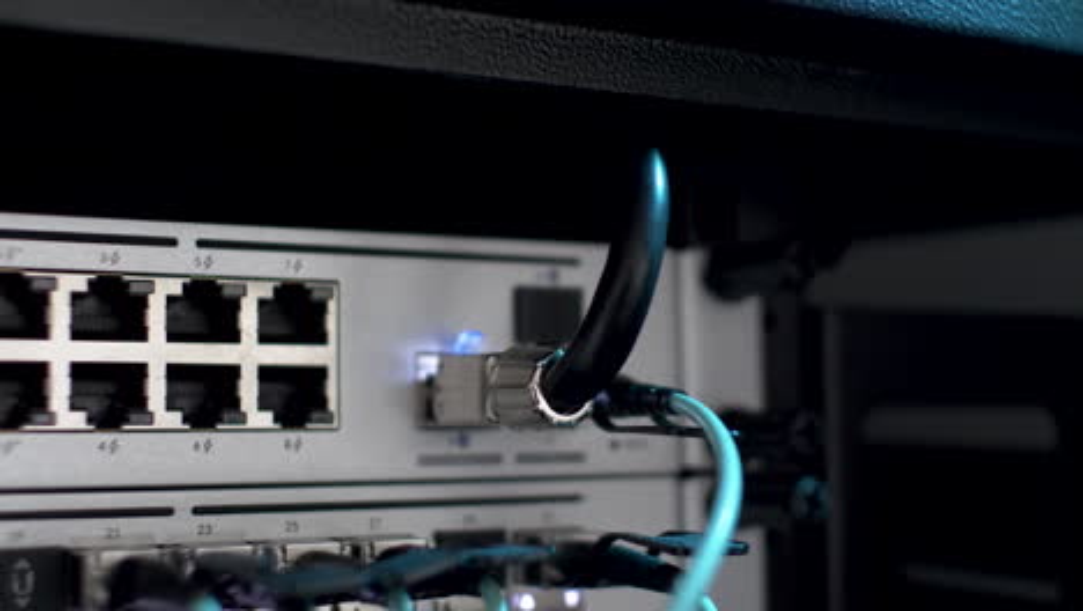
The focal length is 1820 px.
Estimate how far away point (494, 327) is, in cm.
30.3
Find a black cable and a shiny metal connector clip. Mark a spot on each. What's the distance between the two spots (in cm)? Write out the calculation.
Black cable: pixel (616, 299), depth ≈ 25.0 cm
Shiny metal connector clip: pixel (524, 389), depth ≈ 26.7 cm
Gap across the image ≈ 1.8 cm
Depth gap = 26.7 − 25.0 = 1.7 cm
Total distance = √(gap across the image² + depth gap²) = √(1.8² + 1.7²) = 2.5 cm
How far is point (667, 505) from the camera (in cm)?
31.6
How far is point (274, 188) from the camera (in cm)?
29.5
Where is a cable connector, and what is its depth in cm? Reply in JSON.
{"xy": [639, 408], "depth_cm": 27.7}
